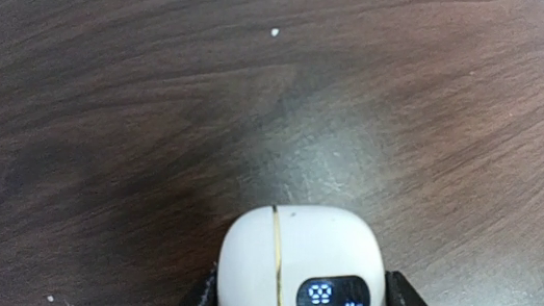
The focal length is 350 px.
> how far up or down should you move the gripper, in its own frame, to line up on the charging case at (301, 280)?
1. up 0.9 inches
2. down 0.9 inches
1.
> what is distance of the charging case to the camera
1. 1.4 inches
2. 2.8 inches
2.
